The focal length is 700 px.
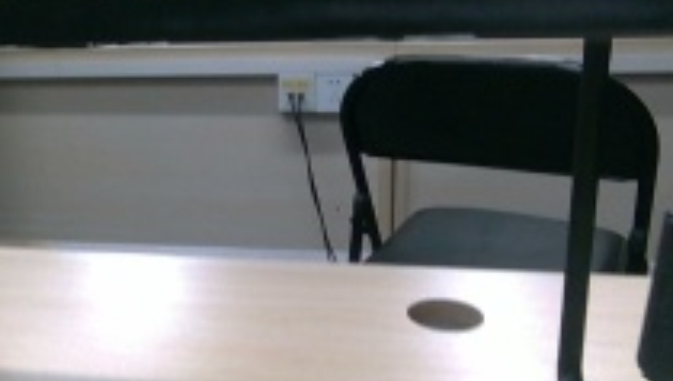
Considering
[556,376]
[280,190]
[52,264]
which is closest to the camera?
[556,376]

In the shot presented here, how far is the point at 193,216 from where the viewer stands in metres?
1.696

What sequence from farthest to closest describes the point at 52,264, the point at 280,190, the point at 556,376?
the point at 280,190 > the point at 52,264 > the point at 556,376

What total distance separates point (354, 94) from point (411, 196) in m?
0.600

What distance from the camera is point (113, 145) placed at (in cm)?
165.9

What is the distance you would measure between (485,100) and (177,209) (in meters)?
0.942

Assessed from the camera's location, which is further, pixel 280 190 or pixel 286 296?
pixel 280 190

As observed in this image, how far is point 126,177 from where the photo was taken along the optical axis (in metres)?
1.681

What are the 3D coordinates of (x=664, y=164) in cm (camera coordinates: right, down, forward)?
(66.5, -5.3, 153.5)

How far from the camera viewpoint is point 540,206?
5.121 feet

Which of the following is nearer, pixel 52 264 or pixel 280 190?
pixel 52 264

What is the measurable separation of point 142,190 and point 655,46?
1163 millimetres

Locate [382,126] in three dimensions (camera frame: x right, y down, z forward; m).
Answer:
(0.064, -0.093, 1.035)

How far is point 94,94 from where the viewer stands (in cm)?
162.5

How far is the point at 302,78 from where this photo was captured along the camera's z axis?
5.171 ft

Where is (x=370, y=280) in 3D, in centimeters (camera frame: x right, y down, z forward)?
(2.5, 7.1, 56.1)

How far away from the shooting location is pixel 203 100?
1.614 meters

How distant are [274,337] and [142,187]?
1.303 m

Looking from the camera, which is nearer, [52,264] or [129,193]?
[52,264]

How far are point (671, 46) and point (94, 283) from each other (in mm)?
1316

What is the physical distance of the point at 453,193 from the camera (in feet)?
5.175

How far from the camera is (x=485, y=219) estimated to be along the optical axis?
1.399 meters

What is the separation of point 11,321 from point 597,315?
0.412 metres
